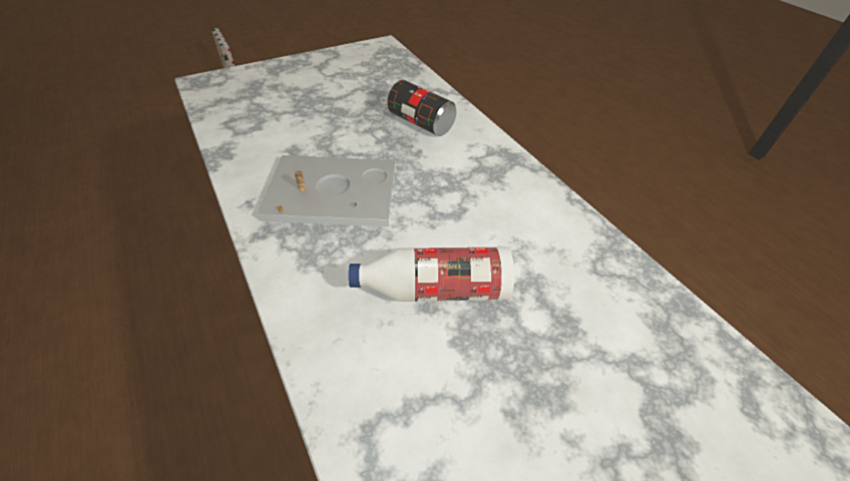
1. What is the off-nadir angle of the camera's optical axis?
Roughly 42°
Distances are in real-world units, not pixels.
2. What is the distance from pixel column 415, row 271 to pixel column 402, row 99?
Roughly 0.405 meters
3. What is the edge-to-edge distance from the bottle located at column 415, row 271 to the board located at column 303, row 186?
Roughly 0.085 meters
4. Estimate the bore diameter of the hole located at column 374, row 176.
Roughly 0.040 meters
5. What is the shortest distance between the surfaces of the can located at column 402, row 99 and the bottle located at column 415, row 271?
Roughly 0.297 meters
